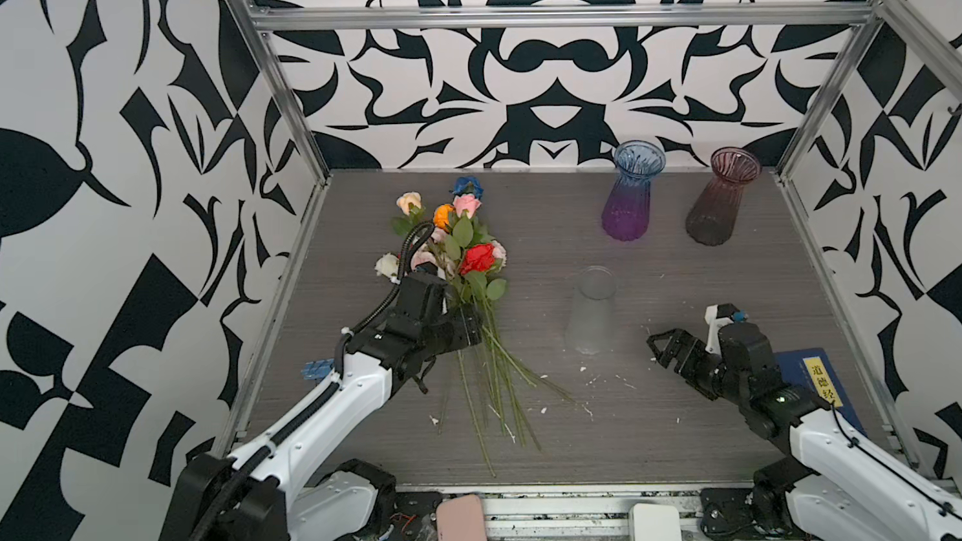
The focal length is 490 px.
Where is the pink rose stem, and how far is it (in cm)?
(465, 205), 104.1 cm
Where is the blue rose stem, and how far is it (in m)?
(464, 185), 1.108 m
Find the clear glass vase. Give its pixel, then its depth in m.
(589, 330), 0.954 m
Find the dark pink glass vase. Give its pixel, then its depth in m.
(712, 218), 1.050 m
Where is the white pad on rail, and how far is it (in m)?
(656, 535), 0.691 m
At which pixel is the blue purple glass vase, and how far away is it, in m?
(627, 202), 1.105 m
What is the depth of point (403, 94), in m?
1.12
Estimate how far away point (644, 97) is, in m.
1.14
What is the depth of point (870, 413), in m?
0.87
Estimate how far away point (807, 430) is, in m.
0.57
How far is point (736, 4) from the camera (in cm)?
96.7
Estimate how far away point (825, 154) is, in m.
1.13
